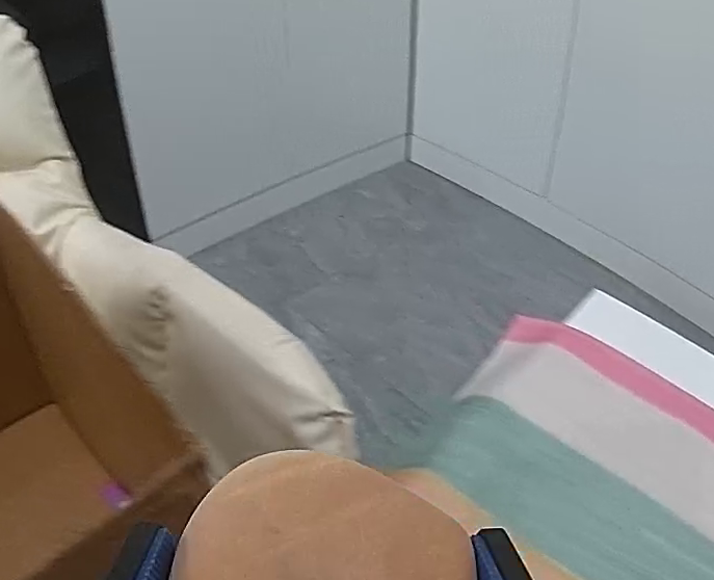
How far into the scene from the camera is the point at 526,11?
4.019 feet

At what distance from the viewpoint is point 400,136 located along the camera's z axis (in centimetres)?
165.2

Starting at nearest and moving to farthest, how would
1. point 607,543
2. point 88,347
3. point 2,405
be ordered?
point 88,347
point 607,543
point 2,405

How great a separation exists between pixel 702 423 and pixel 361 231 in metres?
1.063

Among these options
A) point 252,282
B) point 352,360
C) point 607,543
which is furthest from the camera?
point 252,282

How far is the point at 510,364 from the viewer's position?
495 mm

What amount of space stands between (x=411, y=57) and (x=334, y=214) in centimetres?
45.2

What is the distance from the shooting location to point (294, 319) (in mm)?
1218

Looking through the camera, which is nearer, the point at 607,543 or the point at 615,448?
the point at 607,543

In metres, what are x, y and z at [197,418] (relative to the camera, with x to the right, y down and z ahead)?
(-0.116, 0.093, 0.452)

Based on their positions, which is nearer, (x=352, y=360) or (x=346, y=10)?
(x=352, y=360)

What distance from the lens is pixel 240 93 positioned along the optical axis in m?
1.253

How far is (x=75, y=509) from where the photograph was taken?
414 millimetres

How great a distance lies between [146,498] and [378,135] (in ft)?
4.828

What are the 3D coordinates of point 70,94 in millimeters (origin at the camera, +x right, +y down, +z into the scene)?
(-488, -355, 1000)

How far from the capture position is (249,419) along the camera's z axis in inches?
16.06

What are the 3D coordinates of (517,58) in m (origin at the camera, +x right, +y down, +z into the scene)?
(0.350, -0.509, 1.306)

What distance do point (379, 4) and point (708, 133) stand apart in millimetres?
767

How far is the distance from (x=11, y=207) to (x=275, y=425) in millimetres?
328

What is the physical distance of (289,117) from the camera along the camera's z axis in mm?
1375

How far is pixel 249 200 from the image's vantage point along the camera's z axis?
4.641 feet

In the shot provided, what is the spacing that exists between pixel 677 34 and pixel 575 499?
3.164ft

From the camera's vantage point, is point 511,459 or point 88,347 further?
point 511,459
